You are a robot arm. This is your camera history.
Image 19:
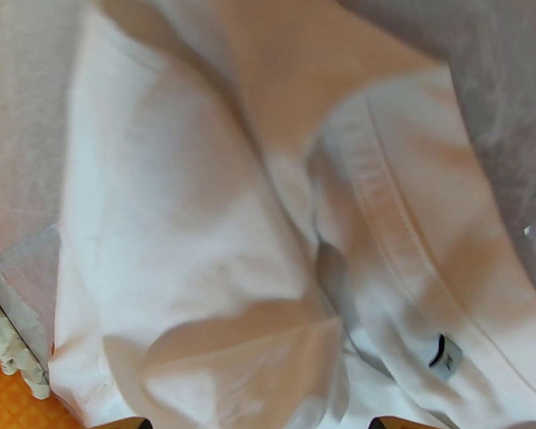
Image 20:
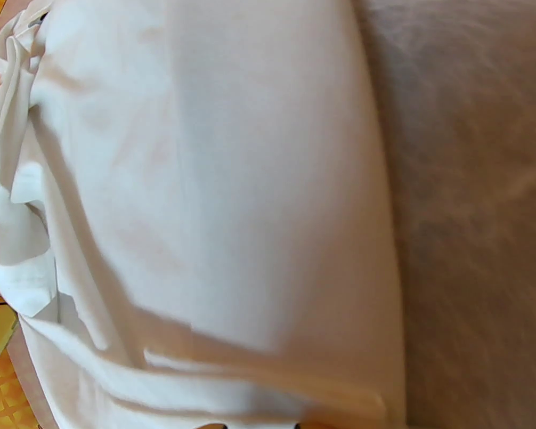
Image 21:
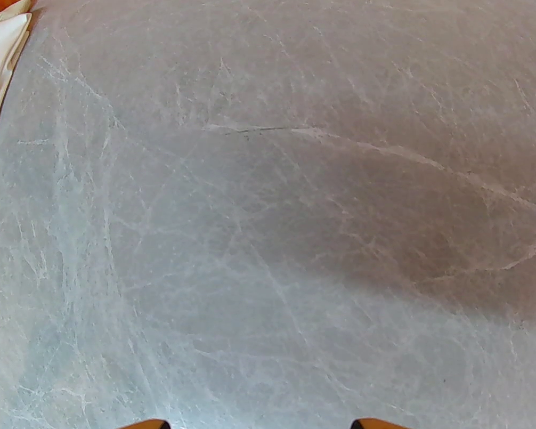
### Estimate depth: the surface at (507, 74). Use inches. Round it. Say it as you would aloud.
seven inches

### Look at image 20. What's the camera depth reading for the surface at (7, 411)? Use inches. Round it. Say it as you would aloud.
twenty-one inches

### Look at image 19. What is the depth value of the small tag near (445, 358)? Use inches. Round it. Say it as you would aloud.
four inches

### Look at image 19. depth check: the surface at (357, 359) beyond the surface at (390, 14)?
yes

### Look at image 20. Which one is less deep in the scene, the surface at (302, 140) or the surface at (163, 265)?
the surface at (302, 140)

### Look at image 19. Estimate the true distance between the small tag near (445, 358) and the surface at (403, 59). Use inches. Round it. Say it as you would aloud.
three inches

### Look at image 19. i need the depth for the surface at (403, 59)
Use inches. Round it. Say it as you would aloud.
three inches

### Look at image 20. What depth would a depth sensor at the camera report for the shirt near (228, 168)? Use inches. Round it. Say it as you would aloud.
four inches

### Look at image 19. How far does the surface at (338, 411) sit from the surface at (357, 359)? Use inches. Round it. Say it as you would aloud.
one inch

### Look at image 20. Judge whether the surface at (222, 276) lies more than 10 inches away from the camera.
no

